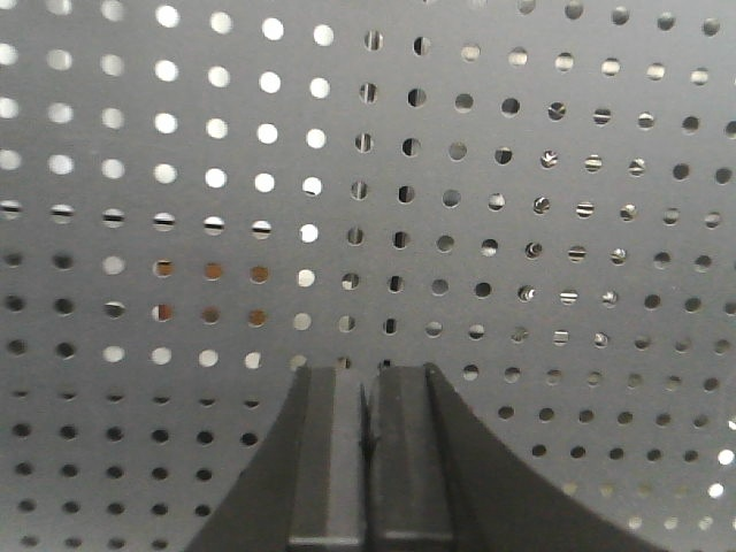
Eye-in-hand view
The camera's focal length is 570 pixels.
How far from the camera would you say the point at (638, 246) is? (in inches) 7.8 in or so.
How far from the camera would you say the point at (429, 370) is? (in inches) 4.4 in or so.
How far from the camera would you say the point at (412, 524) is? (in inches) 2.9 in or so.
